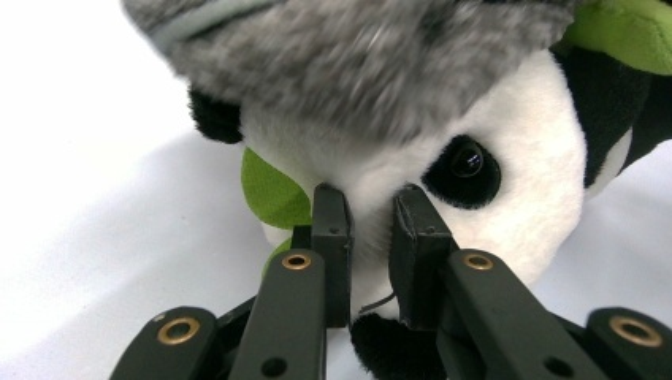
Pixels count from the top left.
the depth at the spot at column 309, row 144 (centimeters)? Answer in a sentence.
The spot at column 309, row 144 has a depth from the camera of 10.4 cm.
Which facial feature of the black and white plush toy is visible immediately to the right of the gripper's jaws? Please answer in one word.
Eye
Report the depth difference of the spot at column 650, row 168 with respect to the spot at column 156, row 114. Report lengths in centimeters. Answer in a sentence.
The difference in camera distance, the spot at column 650, row 168 minus the spot at column 156, row 114, is 8.8 cm.
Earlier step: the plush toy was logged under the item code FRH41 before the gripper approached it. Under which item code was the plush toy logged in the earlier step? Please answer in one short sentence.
The plush toy was logged under the item code FRH41.
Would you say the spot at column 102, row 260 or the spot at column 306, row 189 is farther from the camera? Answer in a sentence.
Between the spot at column 102, row 260 and the spot at column 306, row 189, the object deeper in the scene is the spot at column 102, row 260.
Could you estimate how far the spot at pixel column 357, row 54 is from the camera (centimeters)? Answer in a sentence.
From the lens, the spot at pixel column 357, row 54 is about 9.0 cm away.
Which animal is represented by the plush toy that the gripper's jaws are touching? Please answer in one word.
Panda
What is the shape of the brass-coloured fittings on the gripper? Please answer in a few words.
Round rings
